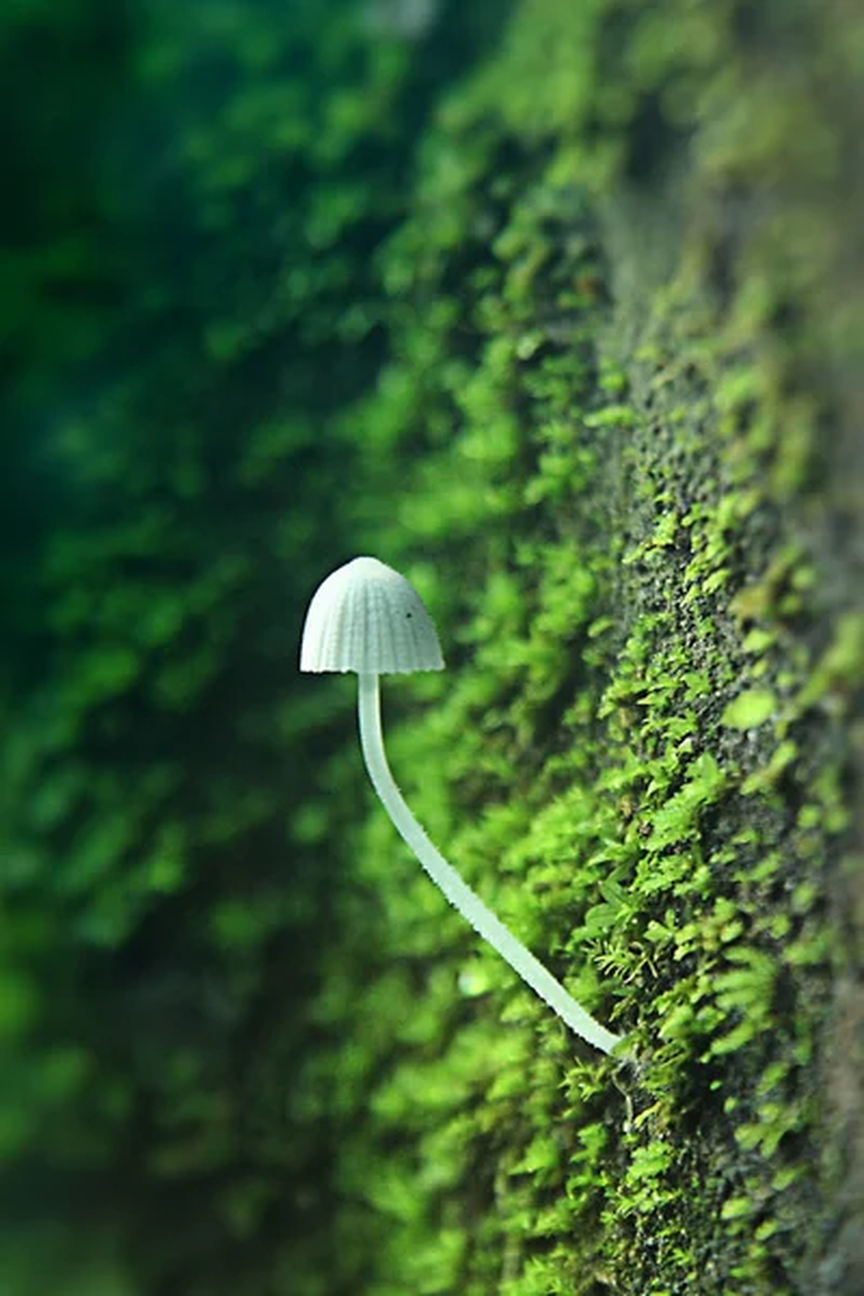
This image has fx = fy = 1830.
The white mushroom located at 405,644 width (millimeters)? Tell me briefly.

I'd say 8 mm.

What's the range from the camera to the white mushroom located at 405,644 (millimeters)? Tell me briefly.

Depth: 115 mm.

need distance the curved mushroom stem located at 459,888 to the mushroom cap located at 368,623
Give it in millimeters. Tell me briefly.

roughly 18 mm

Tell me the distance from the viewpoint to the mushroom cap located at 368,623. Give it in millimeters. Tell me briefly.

Approximately 115 mm.

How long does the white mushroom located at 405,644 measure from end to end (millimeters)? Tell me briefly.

That's around 35 mm.

